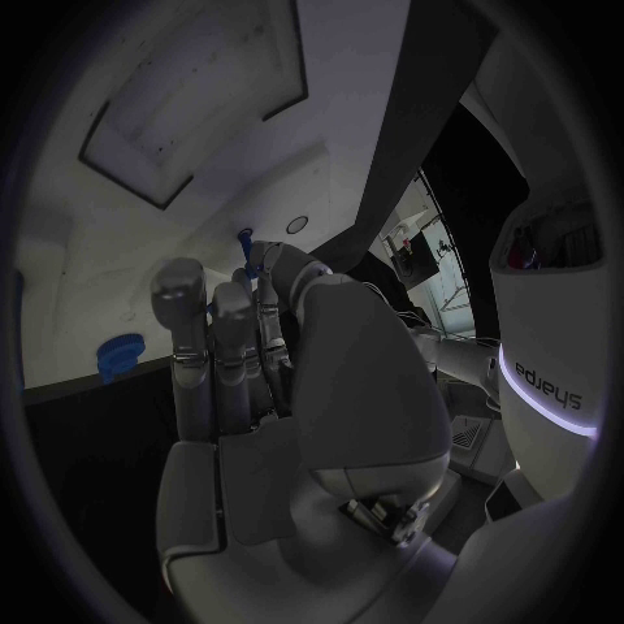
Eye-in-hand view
Work out whether pixel (304, 155) or pixel (286, 121) is the more distant one.
=> pixel (304, 155)
What's the depth to pixel (241, 232)? Spell it out.
=> twelve centimetres
Which of pixel (343, 121) and pixel (285, 195) is at the greater distance from the camera?
=> pixel (285, 195)
As seen in the photo, which lies farther from the camera: pixel (365, 135) or pixel (382, 255)?
=> pixel (382, 255)
